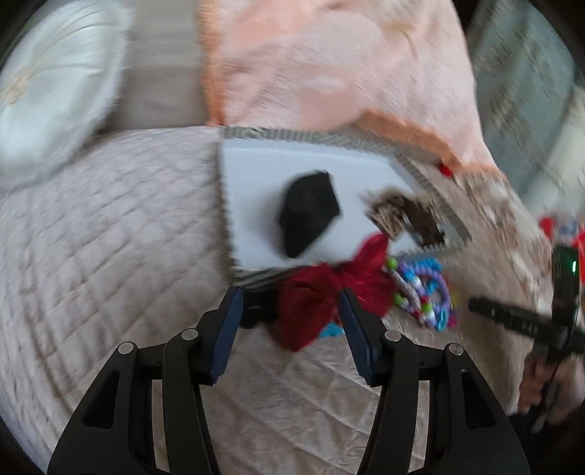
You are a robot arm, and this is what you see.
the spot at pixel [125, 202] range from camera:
20.2 centimeters.
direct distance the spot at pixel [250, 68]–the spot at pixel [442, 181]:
49.3 centimeters.
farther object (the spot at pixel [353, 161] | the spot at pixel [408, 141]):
The spot at pixel [408, 141].
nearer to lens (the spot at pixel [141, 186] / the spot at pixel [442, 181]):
The spot at pixel [141, 186].
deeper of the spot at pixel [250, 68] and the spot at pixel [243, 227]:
The spot at pixel [250, 68].
